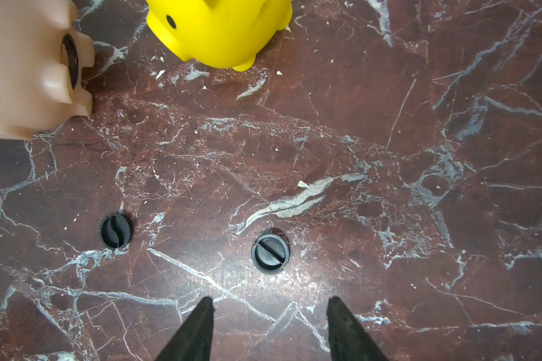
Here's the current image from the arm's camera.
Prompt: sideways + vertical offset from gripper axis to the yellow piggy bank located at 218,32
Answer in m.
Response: Left 0.035 m, up 0.110 m.

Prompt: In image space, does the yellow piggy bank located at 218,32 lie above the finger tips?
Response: Yes.

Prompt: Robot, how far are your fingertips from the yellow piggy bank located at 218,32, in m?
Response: 0.156 m.

